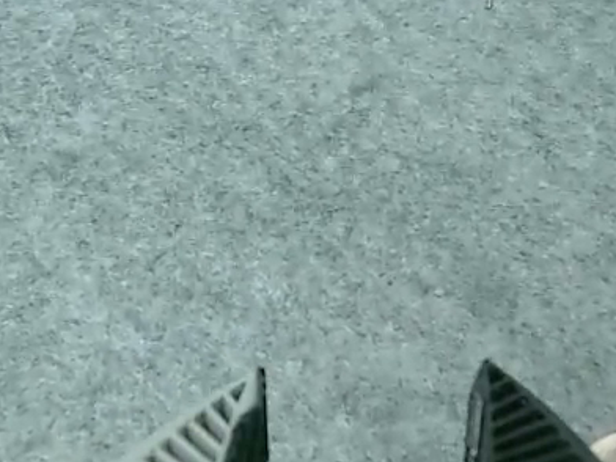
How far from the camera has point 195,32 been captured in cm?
22.7

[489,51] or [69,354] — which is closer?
[69,354]

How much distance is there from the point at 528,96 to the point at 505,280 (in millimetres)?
68

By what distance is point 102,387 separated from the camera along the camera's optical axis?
17.0 centimetres

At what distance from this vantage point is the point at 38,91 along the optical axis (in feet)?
0.682

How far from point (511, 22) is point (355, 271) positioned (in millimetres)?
112

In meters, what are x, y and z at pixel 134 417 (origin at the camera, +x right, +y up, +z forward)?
(-0.041, -0.044, 0.168)

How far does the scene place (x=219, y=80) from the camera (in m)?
0.219

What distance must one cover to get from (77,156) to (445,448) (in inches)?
4.92

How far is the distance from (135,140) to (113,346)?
61mm

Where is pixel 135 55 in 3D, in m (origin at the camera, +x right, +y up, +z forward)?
(-0.052, 0.053, 0.219)

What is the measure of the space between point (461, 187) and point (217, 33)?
90 mm

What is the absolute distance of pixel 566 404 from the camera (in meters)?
0.181

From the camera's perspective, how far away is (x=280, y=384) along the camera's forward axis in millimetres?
176

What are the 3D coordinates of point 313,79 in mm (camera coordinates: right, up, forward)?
(2, 47, 223)

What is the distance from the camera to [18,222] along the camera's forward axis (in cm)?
18.8

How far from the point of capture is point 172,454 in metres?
0.105

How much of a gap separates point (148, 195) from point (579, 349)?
12.3 centimetres

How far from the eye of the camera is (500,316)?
191mm
